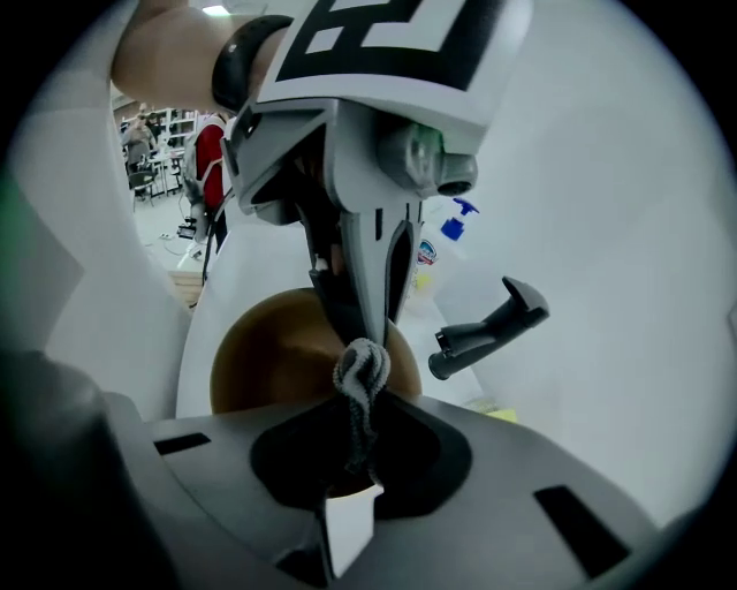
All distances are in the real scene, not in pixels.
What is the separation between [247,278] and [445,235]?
30.6 centimetres

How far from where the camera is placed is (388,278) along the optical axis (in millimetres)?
106

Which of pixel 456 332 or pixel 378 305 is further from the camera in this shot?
pixel 456 332

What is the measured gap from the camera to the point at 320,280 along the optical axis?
0.324 ft

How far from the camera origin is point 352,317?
4.06 inches

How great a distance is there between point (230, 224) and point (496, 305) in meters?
0.575

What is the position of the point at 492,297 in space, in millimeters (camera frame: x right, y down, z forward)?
(214, -1, 265)

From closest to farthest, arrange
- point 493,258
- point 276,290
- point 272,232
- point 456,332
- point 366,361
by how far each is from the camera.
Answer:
point 366,361, point 456,332, point 276,290, point 493,258, point 272,232

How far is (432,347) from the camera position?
0.918 feet

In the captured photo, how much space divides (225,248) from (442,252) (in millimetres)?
368

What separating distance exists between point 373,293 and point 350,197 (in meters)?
0.054

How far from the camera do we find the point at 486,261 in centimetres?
27.7

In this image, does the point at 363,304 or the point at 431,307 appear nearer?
the point at 363,304

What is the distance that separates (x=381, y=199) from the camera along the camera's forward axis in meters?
0.070

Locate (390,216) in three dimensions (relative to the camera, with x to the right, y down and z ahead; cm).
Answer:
(1.1, -4.3, 8.6)

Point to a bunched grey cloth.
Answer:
(362, 371)

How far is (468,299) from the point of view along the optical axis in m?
0.306

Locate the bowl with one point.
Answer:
(271, 353)

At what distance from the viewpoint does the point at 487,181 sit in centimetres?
26.1
